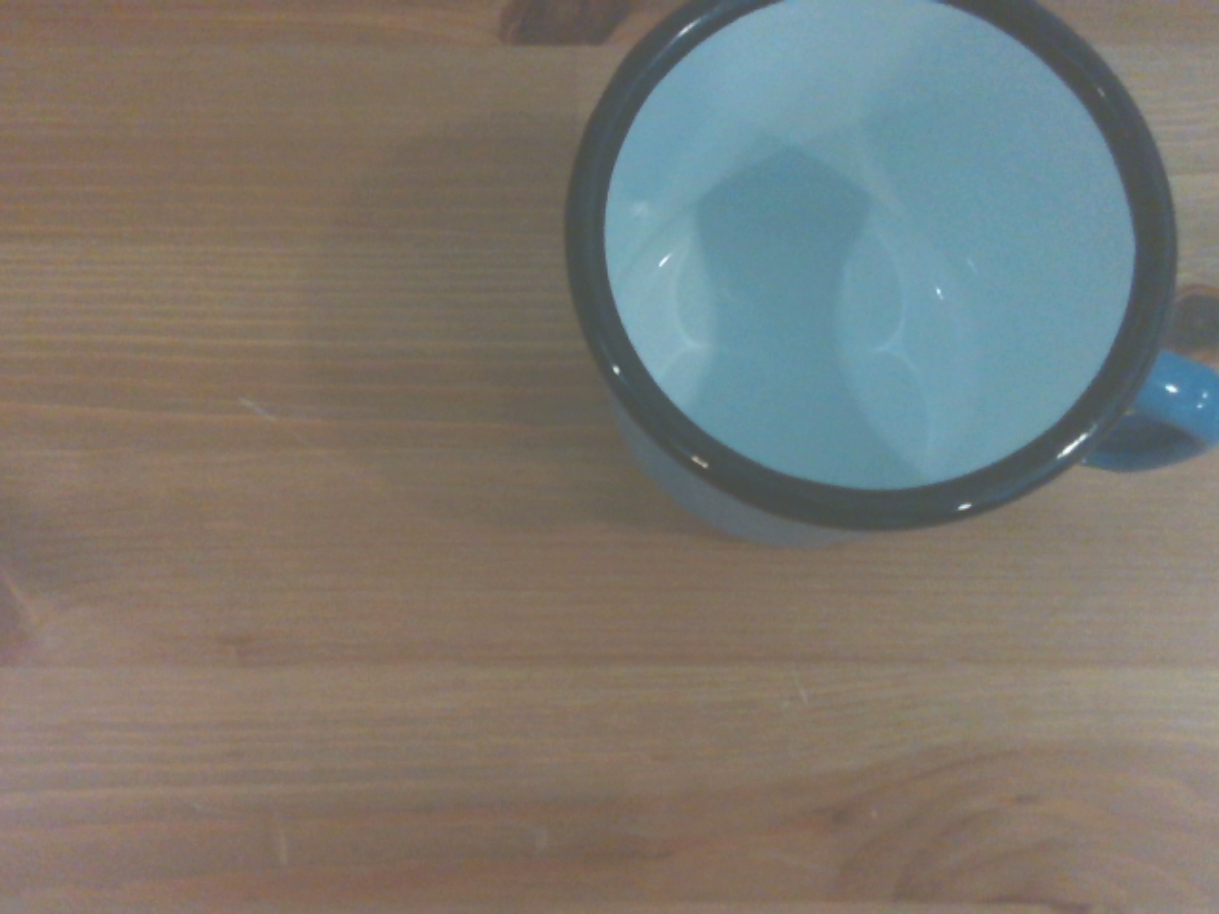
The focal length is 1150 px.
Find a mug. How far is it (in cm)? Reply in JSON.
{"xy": [877, 250], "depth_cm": 24.0}
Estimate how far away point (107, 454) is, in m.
0.247
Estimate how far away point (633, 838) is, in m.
0.233
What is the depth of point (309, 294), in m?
0.252
